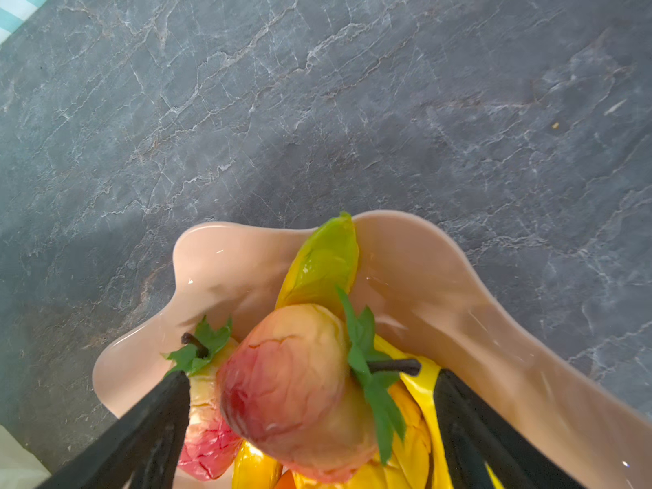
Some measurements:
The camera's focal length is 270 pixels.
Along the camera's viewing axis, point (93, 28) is 25.3 cm out.
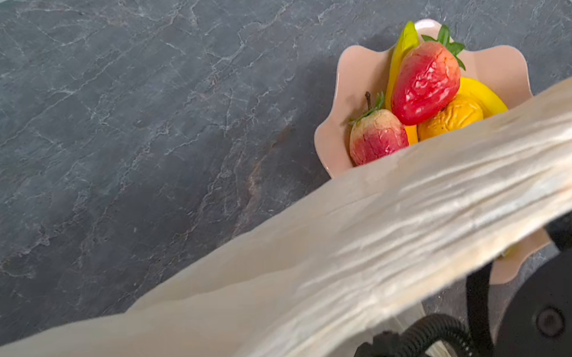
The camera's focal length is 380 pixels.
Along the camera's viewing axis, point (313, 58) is 44.8 cm out.
